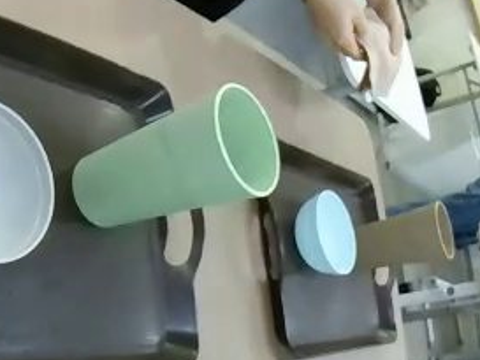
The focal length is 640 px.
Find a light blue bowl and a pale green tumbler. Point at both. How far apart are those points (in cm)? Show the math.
Light blue bowl: pixel (324, 229), depth ≈ 86.2 cm
Pale green tumbler: pixel (206, 155), depth ≈ 46.8 cm
Offset across the image ≈ 19.6 cm
Depth offset = 86.2 - 46.8 = 39.4 cm
Total distance = √(offset across the image² + depth offset²) = √(19.6² + 39.4²) = 44.0 cm
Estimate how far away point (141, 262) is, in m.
0.662
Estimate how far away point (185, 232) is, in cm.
72.6
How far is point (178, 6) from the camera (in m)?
0.856
